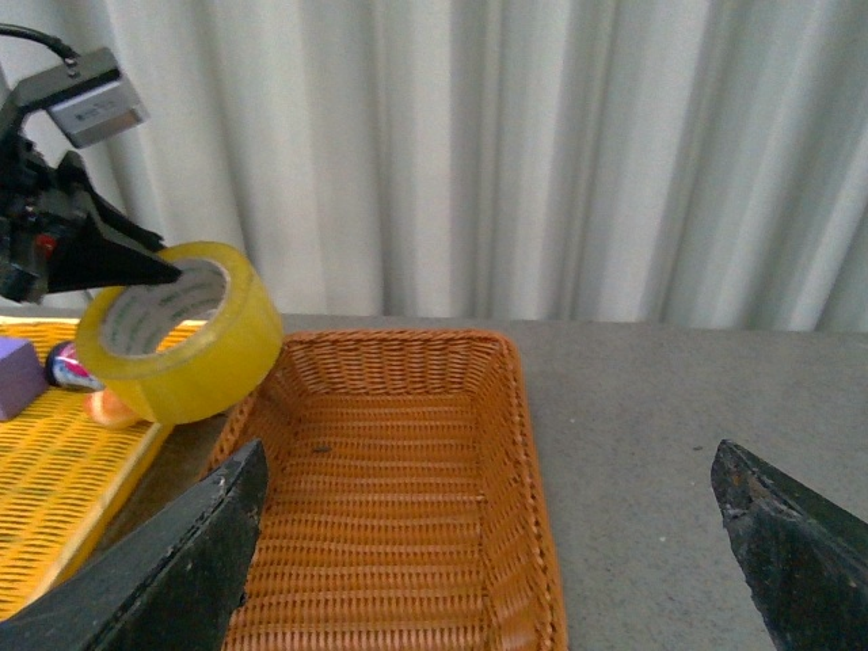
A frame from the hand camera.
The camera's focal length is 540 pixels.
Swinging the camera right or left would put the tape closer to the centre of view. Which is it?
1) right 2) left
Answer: 2) left
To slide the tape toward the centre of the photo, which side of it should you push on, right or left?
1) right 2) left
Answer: 2) left
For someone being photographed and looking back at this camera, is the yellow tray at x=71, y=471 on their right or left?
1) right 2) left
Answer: 1) right
